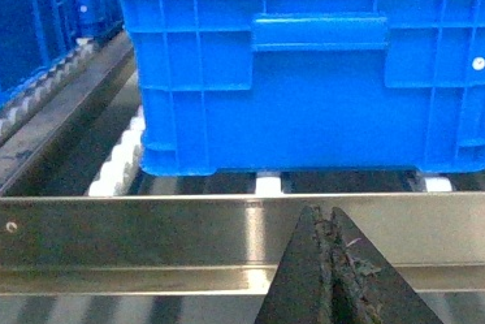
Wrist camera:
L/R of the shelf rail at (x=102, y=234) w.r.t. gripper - Left.
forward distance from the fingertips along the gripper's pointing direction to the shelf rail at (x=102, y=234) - 25 cm.
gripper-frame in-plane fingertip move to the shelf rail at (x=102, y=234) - 15 cm left, 23 cm down.
